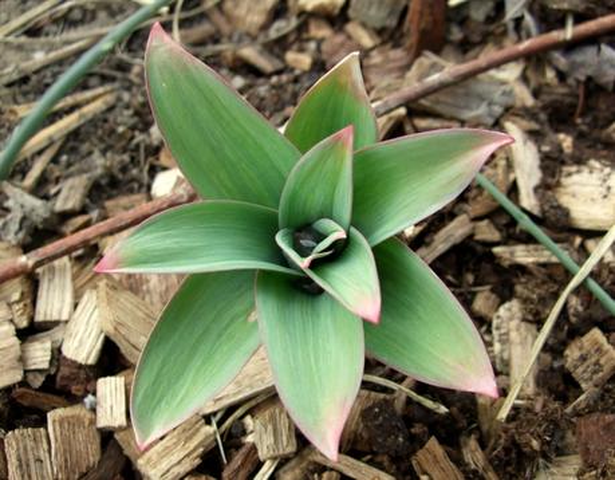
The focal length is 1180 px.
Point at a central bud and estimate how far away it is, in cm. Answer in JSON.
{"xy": [311, 247], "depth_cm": 40.1}
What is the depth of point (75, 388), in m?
0.474
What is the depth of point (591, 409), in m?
0.456
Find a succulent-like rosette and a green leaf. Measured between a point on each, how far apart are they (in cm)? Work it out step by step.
Succulent-like rosette: at (298, 250), depth ~ 40.1 cm
Green leaf: at (200, 240), depth ~ 38.4 cm
Difference across the image ~ 3.2 cm
Depth difference = 40.1 - 38.4 = 1.7 cm
Distance = sqrt(difference across the image**2 + depth difference**2) = sqrt(3.2**2 + 1.7**2) = 3.6 cm
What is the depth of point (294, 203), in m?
0.396
